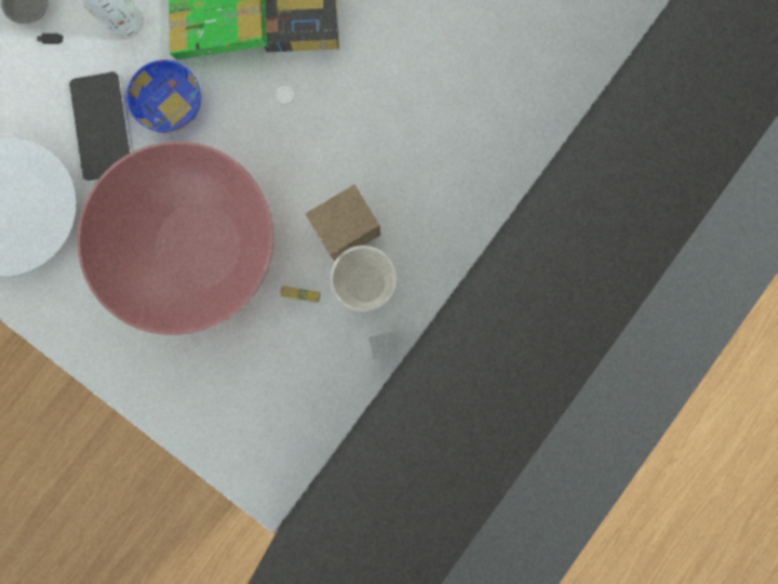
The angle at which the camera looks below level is 86 degrees.
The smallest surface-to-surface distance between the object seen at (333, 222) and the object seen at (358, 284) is 0.8 centimeters.
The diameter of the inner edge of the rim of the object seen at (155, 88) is 9.2 centimeters.
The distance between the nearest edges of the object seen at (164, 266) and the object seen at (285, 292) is 3.4 centimeters.
